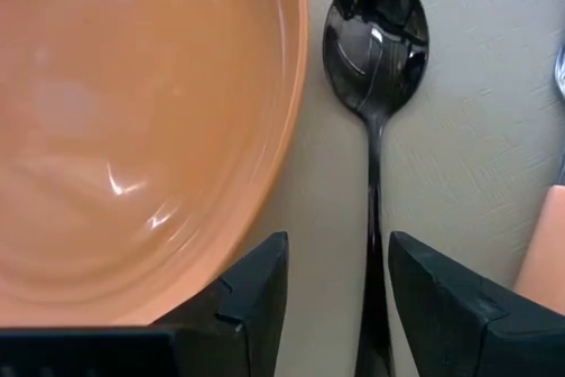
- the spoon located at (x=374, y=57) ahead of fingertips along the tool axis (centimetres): 4.5
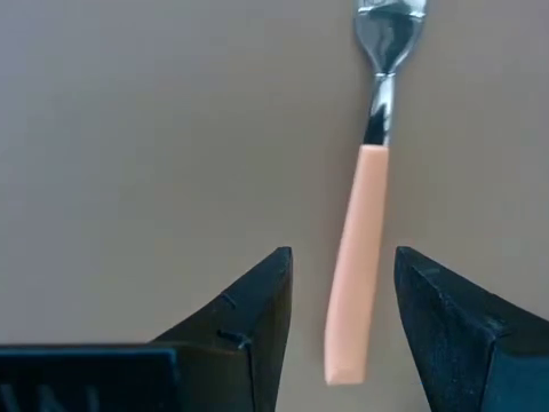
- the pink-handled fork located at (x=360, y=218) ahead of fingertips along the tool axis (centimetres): 2.8
